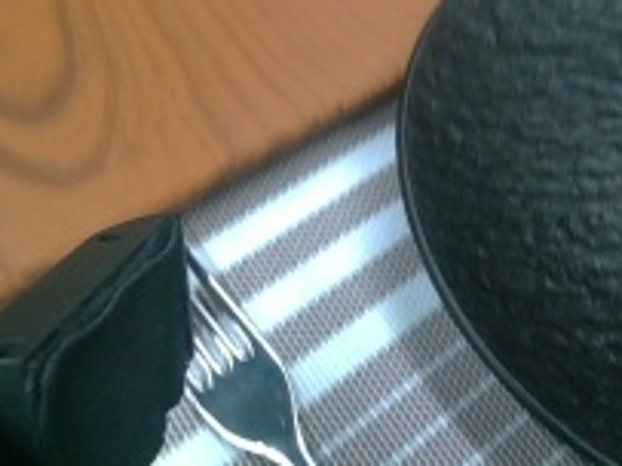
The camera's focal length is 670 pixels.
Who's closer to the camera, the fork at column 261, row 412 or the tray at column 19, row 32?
the fork

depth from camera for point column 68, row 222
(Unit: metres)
0.200 m

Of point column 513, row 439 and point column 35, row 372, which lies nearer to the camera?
point column 35, row 372

